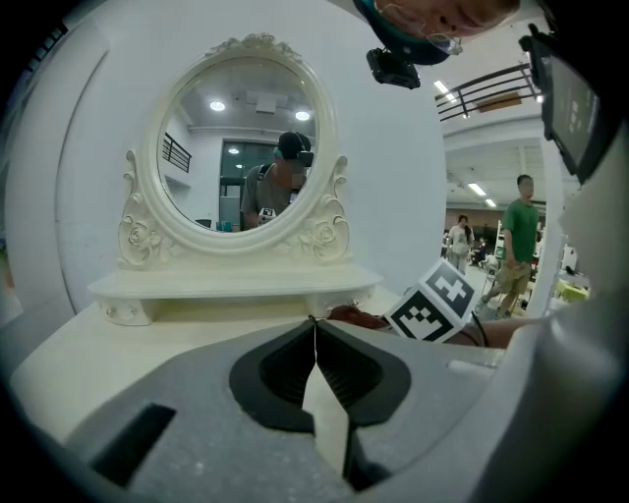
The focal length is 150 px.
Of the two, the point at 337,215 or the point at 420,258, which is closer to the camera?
the point at 337,215

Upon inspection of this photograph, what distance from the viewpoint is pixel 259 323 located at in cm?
29.9

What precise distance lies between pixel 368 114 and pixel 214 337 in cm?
77.2

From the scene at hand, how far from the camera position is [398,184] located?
50.7 cm

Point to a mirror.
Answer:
(237,146)

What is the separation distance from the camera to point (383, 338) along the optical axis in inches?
2.90

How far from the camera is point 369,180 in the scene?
45.4 centimetres

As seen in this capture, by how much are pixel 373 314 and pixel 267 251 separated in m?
0.320

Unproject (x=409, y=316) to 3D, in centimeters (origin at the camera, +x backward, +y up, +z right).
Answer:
(-13.4, -7.3, 10.1)

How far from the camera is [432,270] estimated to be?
0.133 metres

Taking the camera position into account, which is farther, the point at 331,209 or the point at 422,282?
the point at 331,209

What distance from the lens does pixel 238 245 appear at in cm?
33.4

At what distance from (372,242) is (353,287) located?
0.255 metres

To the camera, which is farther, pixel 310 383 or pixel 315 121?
pixel 315 121

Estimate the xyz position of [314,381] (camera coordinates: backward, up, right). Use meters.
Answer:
(-0.181, -0.203, 0.001)

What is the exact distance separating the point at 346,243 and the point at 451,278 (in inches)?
12.74

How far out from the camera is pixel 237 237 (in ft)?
1.082

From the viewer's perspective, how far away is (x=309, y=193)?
369 mm

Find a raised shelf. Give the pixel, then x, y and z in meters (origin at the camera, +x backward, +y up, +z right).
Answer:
(237,286), at (-0.279, -0.078, -0.157)
